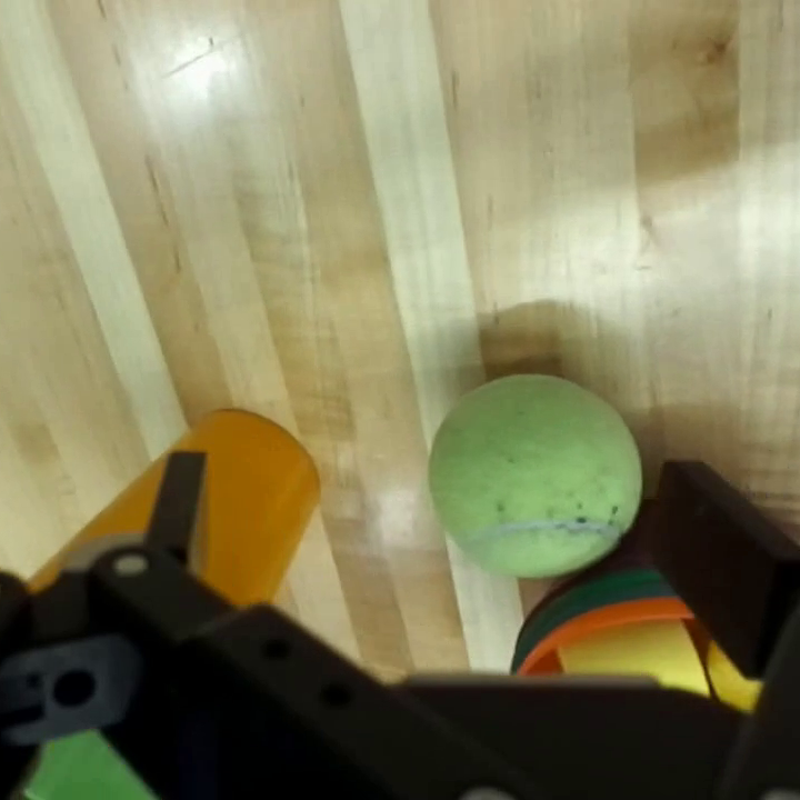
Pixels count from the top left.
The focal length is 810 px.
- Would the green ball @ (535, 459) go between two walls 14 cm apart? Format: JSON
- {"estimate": true}
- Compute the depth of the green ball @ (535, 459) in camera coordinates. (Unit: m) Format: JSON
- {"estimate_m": 0.237}
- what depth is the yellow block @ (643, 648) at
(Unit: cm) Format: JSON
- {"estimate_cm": 24.7}
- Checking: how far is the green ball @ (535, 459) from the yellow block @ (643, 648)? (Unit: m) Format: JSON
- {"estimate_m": 0.069}
